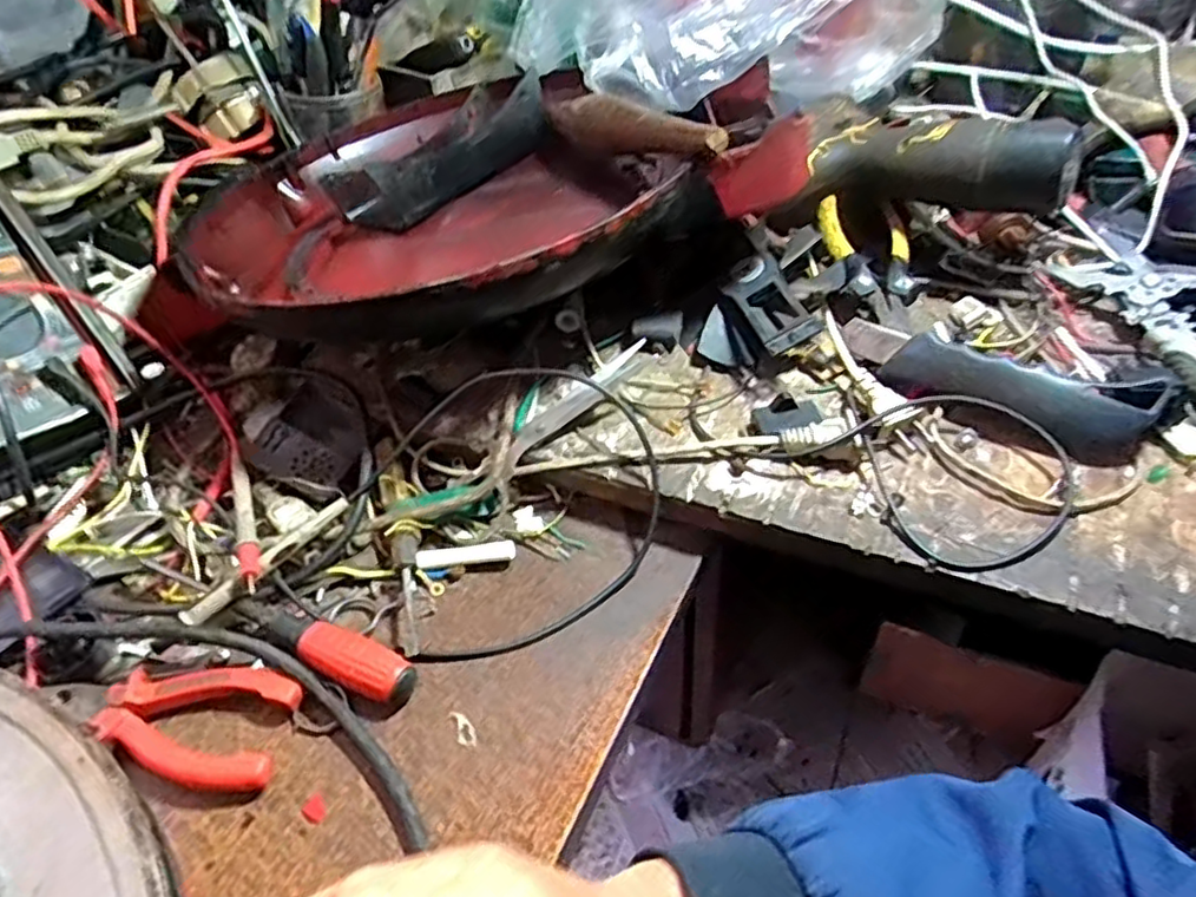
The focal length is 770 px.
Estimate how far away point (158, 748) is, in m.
0.348
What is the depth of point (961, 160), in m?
0.450
